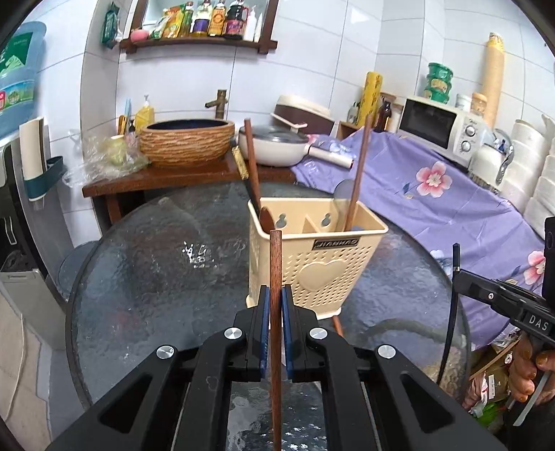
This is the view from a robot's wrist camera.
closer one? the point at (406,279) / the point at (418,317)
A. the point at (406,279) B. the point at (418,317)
B

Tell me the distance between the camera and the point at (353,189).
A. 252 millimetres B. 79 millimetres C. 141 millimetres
A

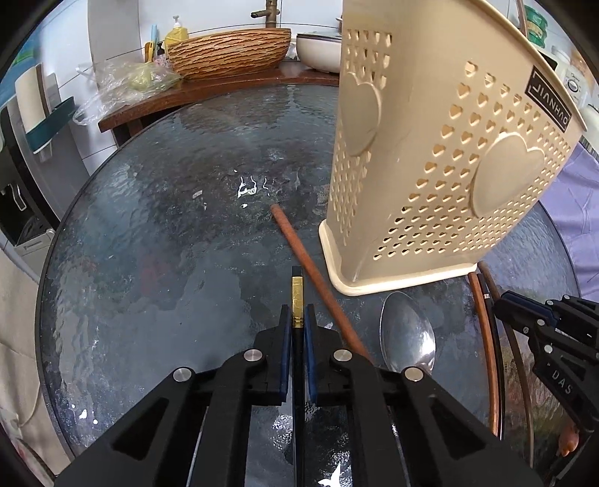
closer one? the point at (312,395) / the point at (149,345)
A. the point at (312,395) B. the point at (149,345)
A

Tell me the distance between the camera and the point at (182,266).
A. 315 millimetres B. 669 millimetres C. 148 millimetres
C

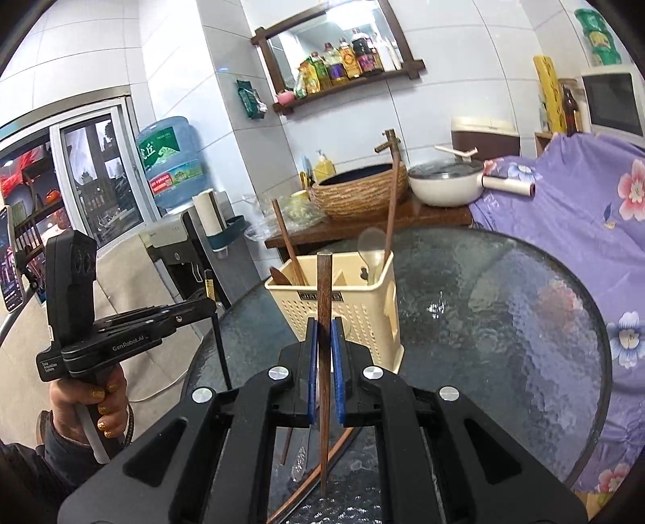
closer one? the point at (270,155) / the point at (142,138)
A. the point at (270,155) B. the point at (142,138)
B

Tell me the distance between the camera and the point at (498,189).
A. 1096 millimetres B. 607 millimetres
B

